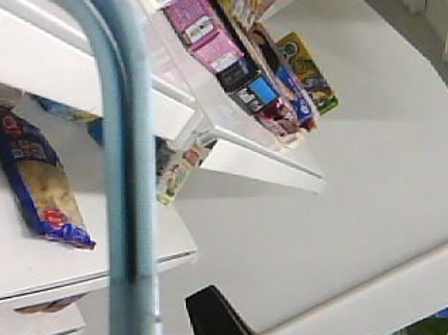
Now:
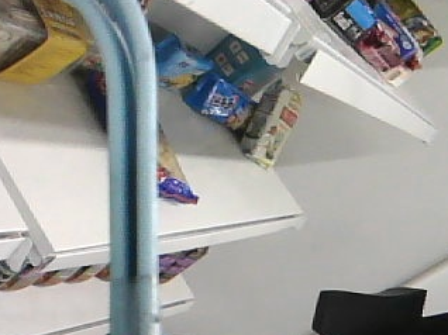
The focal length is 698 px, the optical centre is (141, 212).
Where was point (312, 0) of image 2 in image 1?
[217, 73]
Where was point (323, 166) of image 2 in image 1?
[221, 204]
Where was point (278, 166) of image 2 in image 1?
[177, 203]
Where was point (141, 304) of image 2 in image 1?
moved
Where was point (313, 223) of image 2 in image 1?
[208, 258]
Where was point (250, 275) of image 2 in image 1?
hidden
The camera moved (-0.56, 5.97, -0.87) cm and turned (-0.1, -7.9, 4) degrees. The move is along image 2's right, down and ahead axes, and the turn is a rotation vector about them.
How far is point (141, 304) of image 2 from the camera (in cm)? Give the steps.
In image 1: it moved, so can't triangulate
Depth ≈ 11.0 cm
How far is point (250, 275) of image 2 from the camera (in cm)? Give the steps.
In image 1: hidden, so can't triangulate
Depth ≈ 166.7 cm
